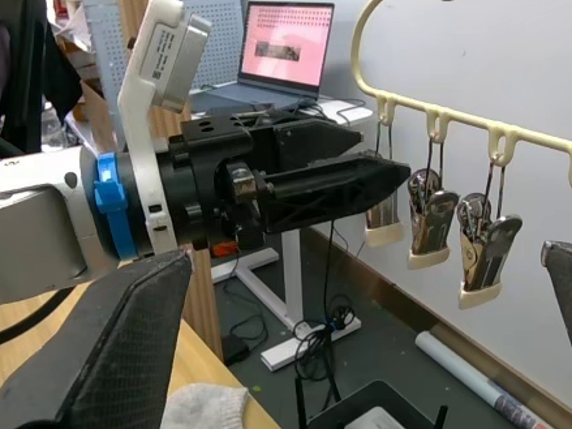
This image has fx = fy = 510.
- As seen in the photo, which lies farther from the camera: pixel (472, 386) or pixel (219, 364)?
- pixel (472, 386)
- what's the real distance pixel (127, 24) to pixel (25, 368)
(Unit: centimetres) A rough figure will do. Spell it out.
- forty-two centimetres
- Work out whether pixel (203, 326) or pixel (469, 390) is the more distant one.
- pixel (469, 390)
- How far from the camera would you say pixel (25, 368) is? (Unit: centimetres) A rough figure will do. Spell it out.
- seven centimetres
